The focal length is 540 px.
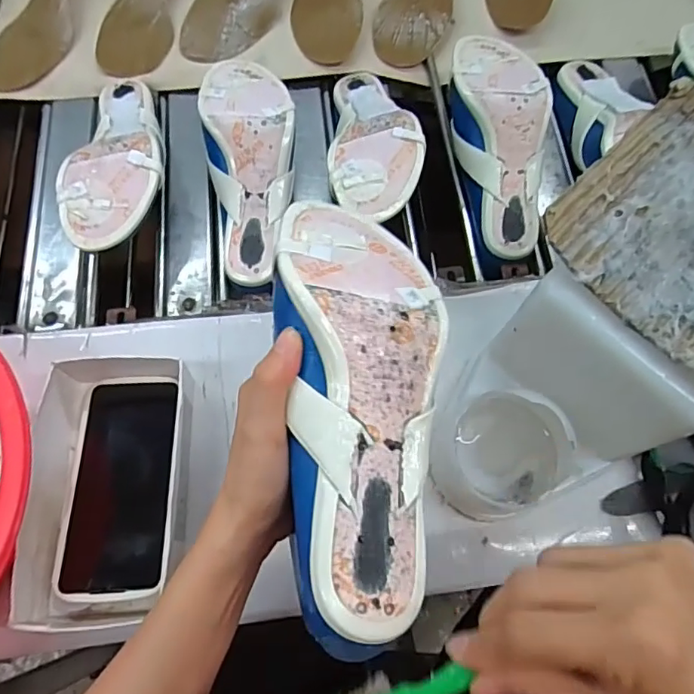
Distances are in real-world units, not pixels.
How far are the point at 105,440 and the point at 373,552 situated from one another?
0.271 m

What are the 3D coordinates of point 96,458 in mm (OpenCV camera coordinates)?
(-196, 87, 422)

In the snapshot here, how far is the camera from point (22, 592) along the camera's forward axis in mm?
364

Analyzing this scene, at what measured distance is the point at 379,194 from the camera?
0.506 m

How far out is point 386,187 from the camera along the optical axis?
0.507 m

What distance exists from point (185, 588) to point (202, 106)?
453 mm

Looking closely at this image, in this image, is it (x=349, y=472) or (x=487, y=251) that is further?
(x=487, y=251)

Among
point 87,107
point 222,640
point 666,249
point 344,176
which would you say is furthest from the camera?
point 87,107

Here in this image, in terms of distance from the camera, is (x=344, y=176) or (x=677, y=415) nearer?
(x=677, y=415)

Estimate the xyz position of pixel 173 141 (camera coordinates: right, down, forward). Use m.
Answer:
(-0.198, -0.236, 0.616)

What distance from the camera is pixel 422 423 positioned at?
0.938 ft

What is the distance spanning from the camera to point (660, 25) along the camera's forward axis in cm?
67.3

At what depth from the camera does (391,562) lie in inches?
10.04

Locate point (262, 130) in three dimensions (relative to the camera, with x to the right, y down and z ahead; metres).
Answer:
(-0.084, -0.213, 0.530)

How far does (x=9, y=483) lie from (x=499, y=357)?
13.91 inches

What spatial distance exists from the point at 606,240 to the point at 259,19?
0.542 m

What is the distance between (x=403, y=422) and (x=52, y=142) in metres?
0.559

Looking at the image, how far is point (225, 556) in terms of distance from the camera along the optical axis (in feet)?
0.952

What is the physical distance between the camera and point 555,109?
63.6cm

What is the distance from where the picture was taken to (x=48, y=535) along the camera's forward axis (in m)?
0.401

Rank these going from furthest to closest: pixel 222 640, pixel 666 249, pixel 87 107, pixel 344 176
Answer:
1. pixel 87 107
2. pixel 344 176
3. pixel 666 249
4. pixel 222 640

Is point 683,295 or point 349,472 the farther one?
point 683,295

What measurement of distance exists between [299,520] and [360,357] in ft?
0.291
